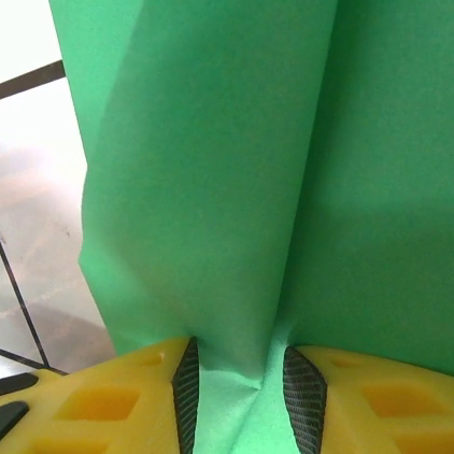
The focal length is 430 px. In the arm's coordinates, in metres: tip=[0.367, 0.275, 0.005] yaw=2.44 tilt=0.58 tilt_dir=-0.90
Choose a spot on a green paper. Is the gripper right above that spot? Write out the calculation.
Green paper: at (207, 50)
Spot straight below the gripper: (255, 352)
Offset right in the image: about -0.007 m
Offset up in the image: about 0.064 m
Image right, in the arm's axes = (cos(yaw), sin(yaw)) = (cos(2.44), sin(2.44)) = (-0.764, 0.645)
Image up, in the arm's axes = (-sin(yaw), cos(yaw)) = (-0.645, -0.764)
Move = offset right * image right + offset up * image up = -0.007 * (-0.764, 0.645) + 0.064 * (-0.645, -0.764) = (-0.036, -0.053) m
Target = tip + move = (0.367, 0.275) + (-0.036, -0.053) = (0.331, 0.222) m
Distance to move = sqrt((-0.036)^2 + (-0.053)^2) = 0.064 m
Lined up (within 0.02 m)? 0.064 >= 0.02, so no
